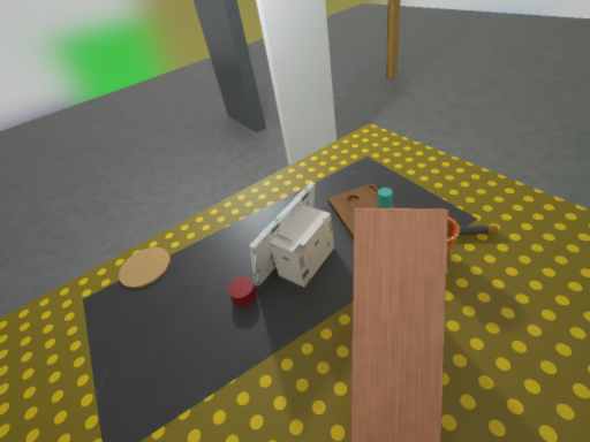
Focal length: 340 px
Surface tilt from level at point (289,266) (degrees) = 90
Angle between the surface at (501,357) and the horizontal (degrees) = 0
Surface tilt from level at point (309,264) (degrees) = 90
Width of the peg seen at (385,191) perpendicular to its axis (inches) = 0.9
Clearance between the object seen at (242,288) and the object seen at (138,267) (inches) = 5.5
